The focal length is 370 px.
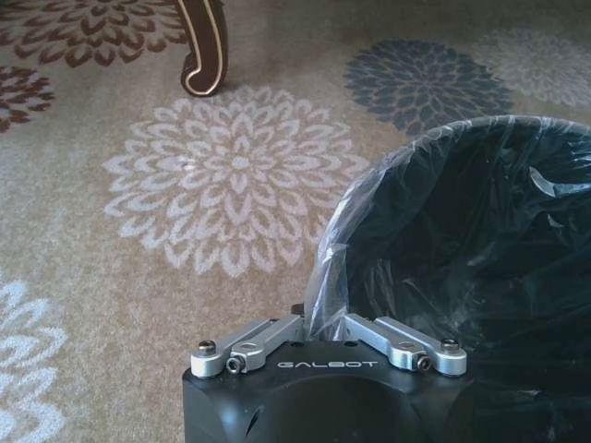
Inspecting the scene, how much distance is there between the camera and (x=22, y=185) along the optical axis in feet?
1.913

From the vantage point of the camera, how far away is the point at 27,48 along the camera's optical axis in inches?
30.97

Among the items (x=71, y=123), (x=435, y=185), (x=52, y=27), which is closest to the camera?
(x=435, y=185)

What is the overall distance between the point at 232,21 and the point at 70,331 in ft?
2.631

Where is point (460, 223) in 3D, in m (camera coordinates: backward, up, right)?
(-0.217, 0.002, 0.098)

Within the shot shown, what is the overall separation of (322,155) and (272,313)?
0.313 meters

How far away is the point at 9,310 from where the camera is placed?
46.9cm

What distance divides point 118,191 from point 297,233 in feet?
0.986

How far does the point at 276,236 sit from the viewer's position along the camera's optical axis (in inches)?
22.13

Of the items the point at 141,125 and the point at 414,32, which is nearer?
the point at 141,125

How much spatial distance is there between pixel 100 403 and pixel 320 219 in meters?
0.383

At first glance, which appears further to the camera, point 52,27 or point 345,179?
point 52,27

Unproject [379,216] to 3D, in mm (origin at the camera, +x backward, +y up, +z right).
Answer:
(-183, 5, 41)

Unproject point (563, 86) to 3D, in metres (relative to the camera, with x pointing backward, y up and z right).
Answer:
(-0.849, 0.331, 0.627)

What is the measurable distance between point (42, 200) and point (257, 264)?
35.9 cm

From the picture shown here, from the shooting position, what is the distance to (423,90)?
0.801 meters

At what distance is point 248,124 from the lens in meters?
0.702

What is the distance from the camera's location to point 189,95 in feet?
2.421

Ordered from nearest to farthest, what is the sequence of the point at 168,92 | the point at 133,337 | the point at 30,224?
the point at 133,337
the point at 30,224
the point at 168,92

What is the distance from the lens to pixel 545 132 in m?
0.185

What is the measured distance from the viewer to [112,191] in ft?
1.933

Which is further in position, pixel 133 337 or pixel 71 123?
pixel 71 123

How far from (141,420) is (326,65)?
0.765 metres
